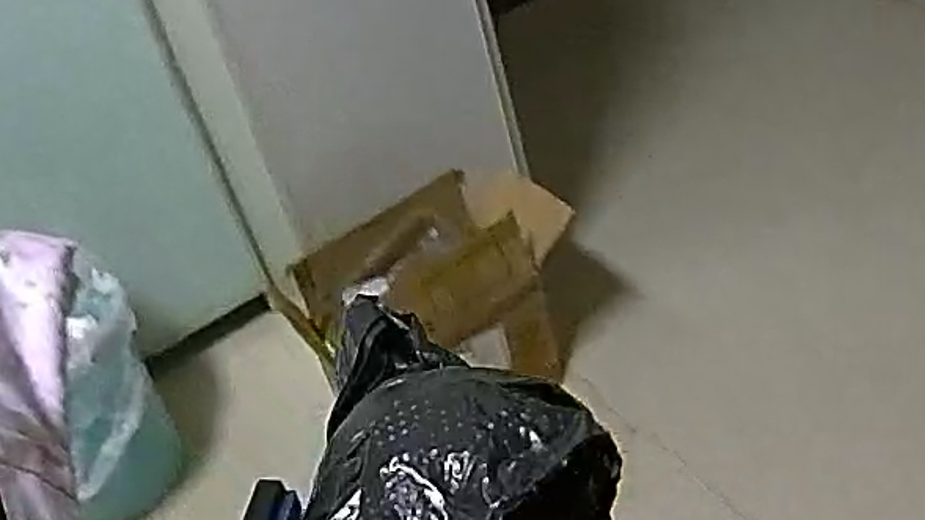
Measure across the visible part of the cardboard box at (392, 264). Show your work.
Physical size ≈ 28.0 cm
Edge pixels: (304, 257), (539, 277)
Size in the image = √((539 − 304)² + (277 − 257)²) = 236 px
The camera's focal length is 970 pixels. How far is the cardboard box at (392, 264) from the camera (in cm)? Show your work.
Distance = focal length × physical size / size in the image = 970 × 28.0 / 236 = 115.1 cm
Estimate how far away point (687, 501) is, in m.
1.05
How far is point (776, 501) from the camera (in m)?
1.01
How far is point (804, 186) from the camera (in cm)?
142.2
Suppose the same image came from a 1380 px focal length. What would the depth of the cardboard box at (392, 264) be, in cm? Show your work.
Distance = focal length × physical size / size in the image = 1380 × 28.0 / 236 = 163.7 cm
